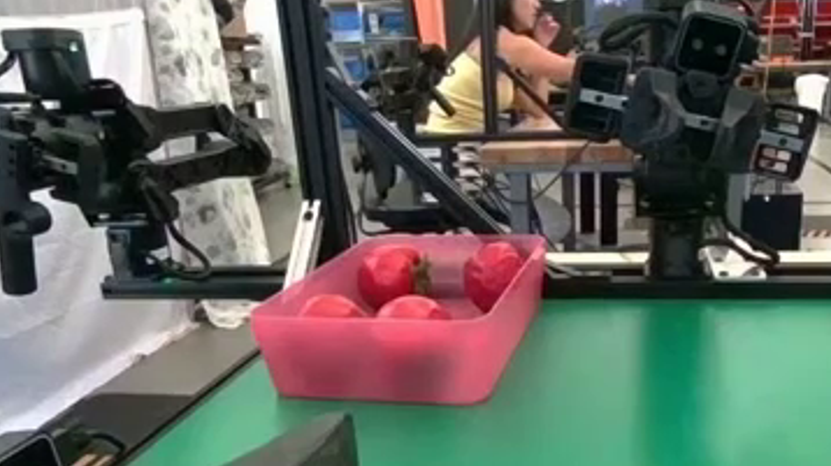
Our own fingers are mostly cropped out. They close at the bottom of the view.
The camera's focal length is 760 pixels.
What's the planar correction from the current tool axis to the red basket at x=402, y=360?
10.0 centimetres left, 16.4 centimetres down
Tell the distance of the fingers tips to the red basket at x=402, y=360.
about 44.9 centimetres
